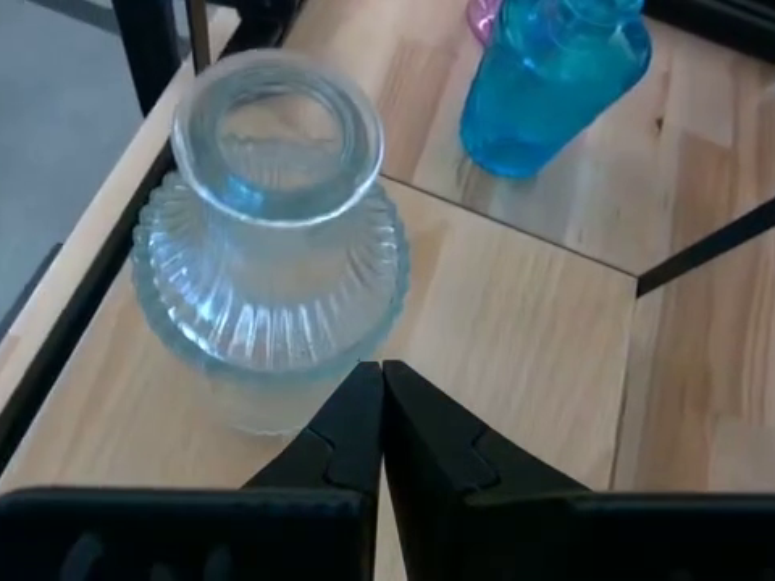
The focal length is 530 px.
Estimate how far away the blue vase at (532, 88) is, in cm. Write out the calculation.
Actual span ≈ 7.2 cm
Edge pixels: (470, 88), (630, 88)
Span in pixels = 630 - 470 = 160 px
Distance from the camera = focal length * actual span / span in pixels = 530 * 7.2 / 160 = 23.9 cm
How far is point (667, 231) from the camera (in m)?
0.282
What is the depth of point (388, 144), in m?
0.277
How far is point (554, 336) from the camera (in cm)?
20.2
